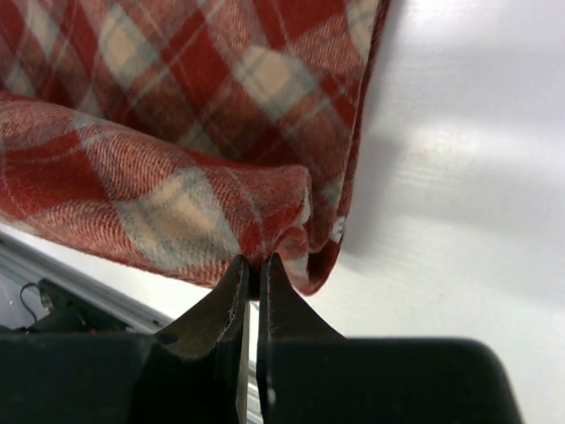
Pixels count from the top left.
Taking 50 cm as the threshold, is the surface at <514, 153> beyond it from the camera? no
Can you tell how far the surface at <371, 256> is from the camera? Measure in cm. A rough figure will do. The depth is 26 cm.
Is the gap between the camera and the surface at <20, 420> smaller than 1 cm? no
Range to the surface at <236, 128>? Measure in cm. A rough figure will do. The depth is 26 cm.
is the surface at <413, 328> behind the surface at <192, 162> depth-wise yes
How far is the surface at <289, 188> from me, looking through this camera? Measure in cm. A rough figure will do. I'd say 17 cm.
